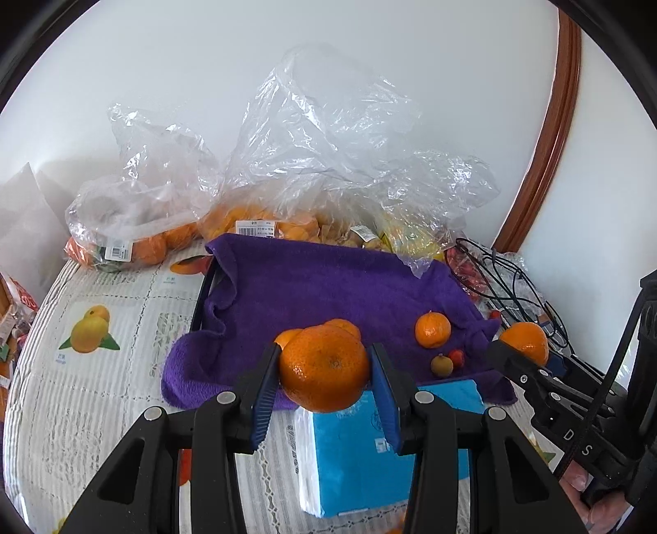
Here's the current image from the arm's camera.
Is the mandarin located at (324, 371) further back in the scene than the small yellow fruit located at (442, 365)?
No.
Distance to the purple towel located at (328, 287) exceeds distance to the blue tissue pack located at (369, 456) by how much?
That's about 19.3 cm.
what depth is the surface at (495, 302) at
About 36.5 cm.
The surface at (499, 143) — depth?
I'd estimate 40.9 cm.
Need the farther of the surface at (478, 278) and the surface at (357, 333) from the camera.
Looks like the surface at (478, 278).
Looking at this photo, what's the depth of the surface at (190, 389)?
The surface at (190, 389) sits about 15.4 cm away.
